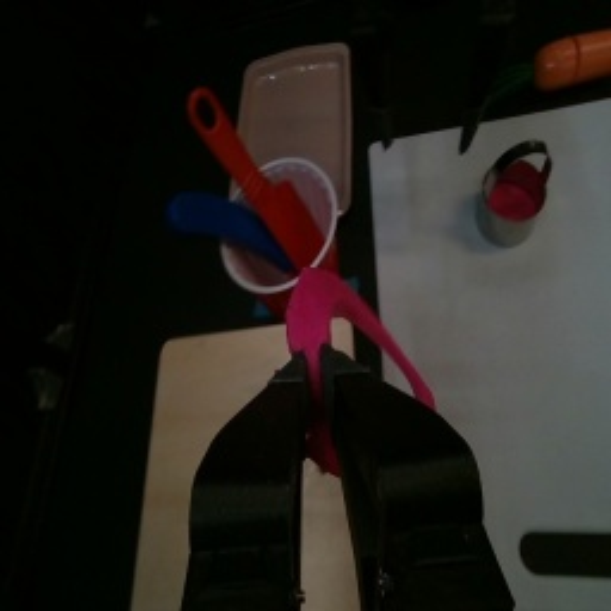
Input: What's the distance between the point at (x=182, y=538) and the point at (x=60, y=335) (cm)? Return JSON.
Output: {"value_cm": 29.1}
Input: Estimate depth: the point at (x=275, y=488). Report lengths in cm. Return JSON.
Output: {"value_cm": 7.1}
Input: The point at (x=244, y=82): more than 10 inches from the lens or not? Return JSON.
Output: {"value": true}
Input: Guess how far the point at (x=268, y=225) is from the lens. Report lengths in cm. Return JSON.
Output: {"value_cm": 36.7}
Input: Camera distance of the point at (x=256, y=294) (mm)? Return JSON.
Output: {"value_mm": 344}
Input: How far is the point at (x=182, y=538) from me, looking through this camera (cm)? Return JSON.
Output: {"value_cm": 26.6}
